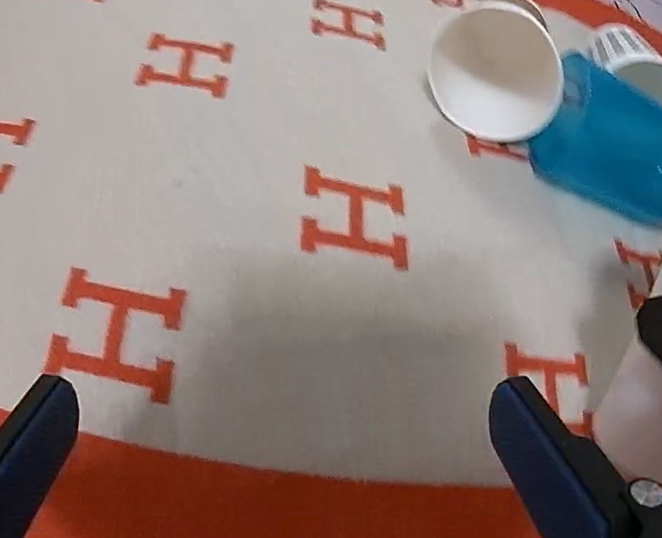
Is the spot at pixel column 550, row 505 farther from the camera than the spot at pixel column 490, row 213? no
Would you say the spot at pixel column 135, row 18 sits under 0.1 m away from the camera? no
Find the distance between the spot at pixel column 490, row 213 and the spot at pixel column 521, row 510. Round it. 0.13 m
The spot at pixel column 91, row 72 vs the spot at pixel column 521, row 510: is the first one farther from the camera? yes
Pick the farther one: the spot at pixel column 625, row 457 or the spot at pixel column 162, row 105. the spot at pixel column 162, row 105
